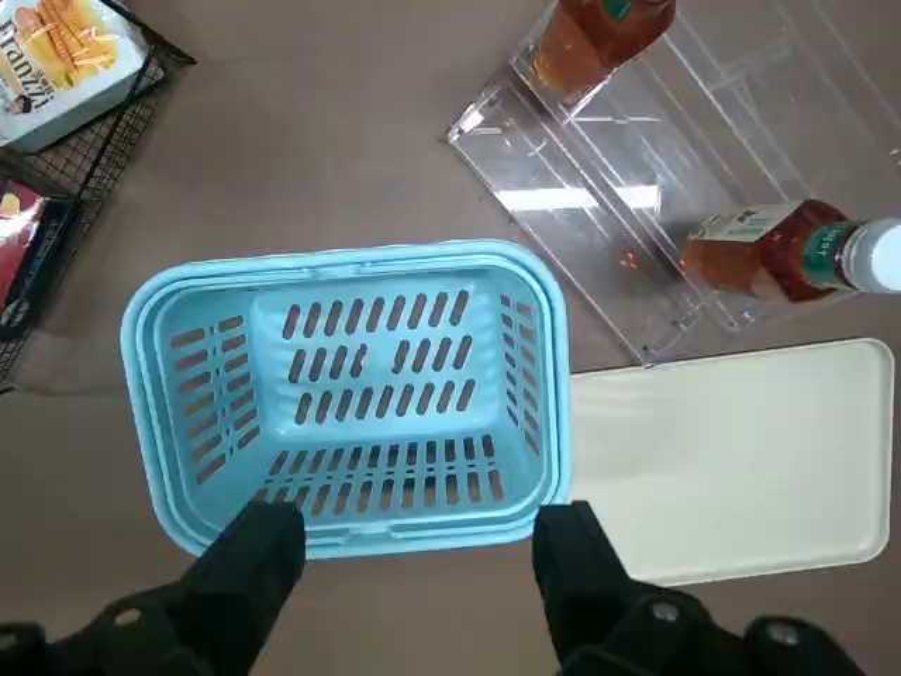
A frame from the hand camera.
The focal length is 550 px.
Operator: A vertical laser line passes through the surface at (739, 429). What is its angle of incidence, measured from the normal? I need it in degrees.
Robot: 0
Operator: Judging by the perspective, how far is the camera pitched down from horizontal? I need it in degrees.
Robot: 80
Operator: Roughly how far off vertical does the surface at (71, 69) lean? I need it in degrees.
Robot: 87
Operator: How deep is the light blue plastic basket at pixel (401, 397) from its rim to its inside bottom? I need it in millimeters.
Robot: 178
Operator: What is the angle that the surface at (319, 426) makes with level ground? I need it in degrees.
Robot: 7
